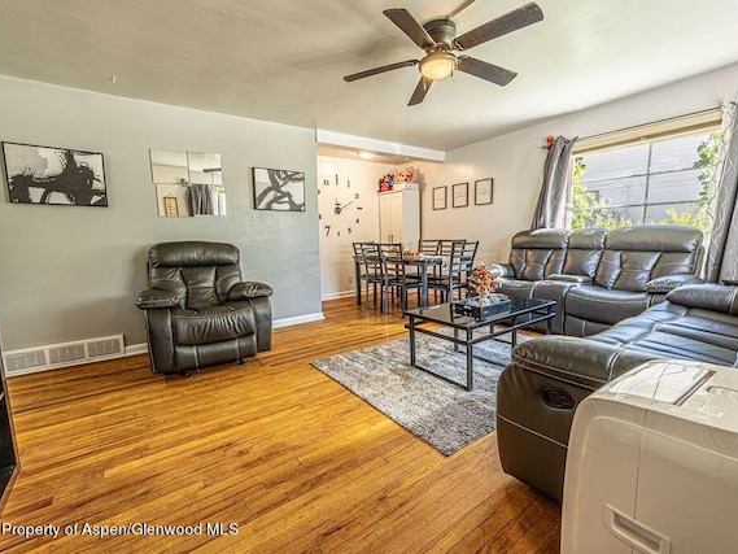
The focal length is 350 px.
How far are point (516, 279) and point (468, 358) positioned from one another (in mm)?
2105

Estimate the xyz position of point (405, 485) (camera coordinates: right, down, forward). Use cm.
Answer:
(15, 88, 146)

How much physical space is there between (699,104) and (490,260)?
8.41 ft

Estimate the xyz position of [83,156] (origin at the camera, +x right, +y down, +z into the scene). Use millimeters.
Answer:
(-2359, -997, 2807)

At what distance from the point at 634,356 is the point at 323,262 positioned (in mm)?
4845

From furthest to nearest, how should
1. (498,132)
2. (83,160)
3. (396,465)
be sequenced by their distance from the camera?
1. (498,132)
2. (83,160)
3. (396,465)

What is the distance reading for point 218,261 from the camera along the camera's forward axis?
10.7ft

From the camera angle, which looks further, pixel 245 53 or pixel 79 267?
pixel 79 267

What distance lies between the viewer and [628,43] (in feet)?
8.09

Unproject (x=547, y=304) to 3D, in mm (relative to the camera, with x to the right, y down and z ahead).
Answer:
(1363, 208, 2688)

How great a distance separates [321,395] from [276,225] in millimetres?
2223

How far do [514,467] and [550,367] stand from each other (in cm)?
49

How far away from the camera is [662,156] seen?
11.6 feet

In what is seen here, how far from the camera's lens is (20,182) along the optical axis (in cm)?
261

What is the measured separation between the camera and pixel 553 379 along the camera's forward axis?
1199mm

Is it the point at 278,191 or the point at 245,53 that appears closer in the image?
the point at 245,53

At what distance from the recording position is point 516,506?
4.42 feet

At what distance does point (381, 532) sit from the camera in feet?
4.07

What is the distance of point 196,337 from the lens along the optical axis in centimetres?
250

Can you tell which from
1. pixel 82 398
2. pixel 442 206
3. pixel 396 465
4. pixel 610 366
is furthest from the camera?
pixel 442 206

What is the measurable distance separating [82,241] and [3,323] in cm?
82

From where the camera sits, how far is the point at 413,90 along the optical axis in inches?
122
